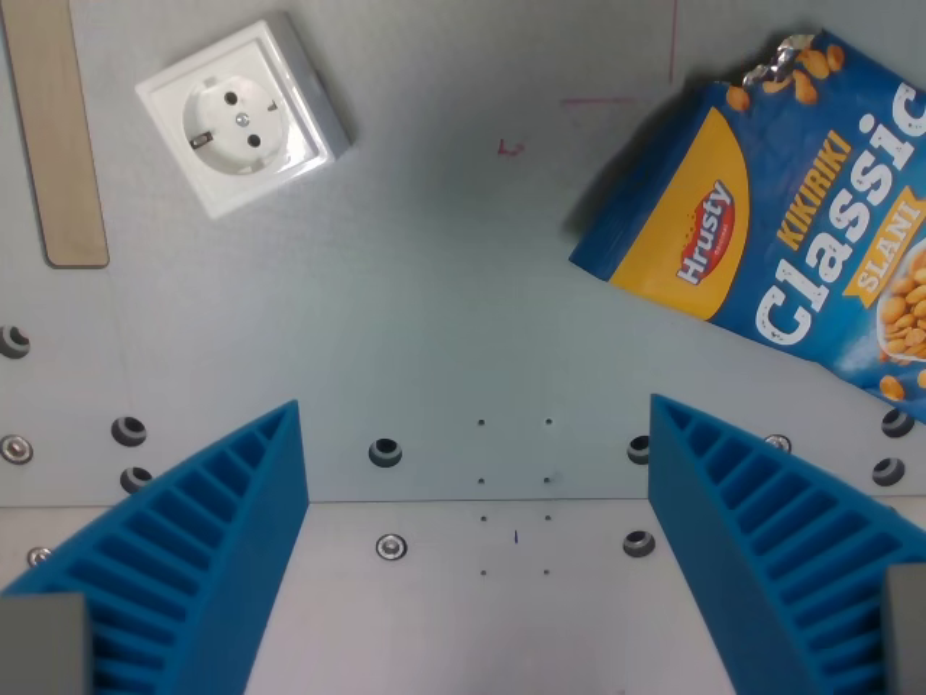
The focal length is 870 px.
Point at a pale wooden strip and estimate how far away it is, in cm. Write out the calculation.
Position in the image: (61, 138)
Edges: (24, 138), (86, 128)
Span in pixels = sqrt((86 - 24)^2 + (138 - 128)^2) = 63 px
Real span ≈ 3.7 cm
Depth = focal length * real span / span in pixels = 870 * 3.7 / 63 = 51.1 cm
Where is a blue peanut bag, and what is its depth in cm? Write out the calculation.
Position in the image: (789, 217)
Edges: (748, 337), (870, 60)
Span in pixels = sqrt((870 - 748)^2 + (337 - 60)^2) = 303 px
Real span ≈ 16.7 cm
Depth = focal length * real span / span in pixels = 870 * 16.7 / 303 = 48.0 cm
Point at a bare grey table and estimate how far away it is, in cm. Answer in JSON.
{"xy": [463, 290], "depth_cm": 55.2}
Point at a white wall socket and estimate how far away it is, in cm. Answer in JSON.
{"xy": [243, 113], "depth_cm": 46.0}
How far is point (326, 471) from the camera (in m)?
0.610
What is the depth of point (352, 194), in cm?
52.3
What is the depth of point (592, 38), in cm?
48.7
